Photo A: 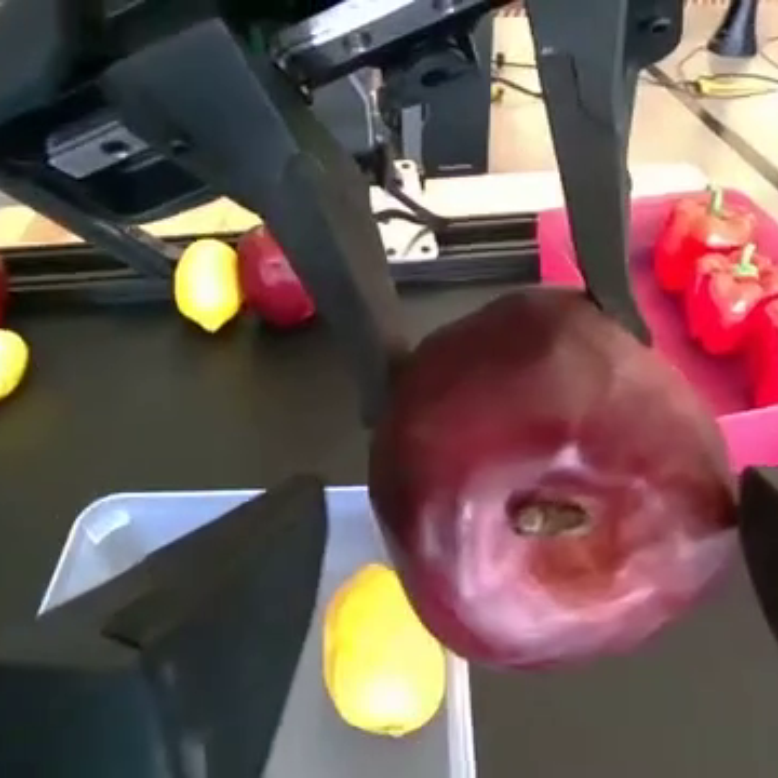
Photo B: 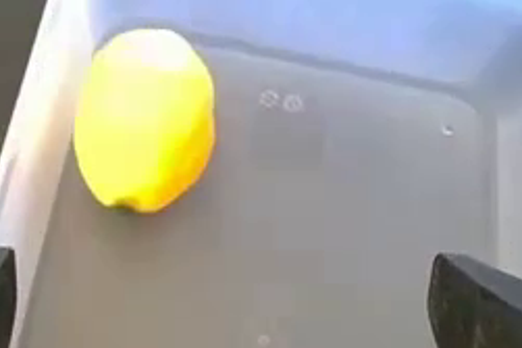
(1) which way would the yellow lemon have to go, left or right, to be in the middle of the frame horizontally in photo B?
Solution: right
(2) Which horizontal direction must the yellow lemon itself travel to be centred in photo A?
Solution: right
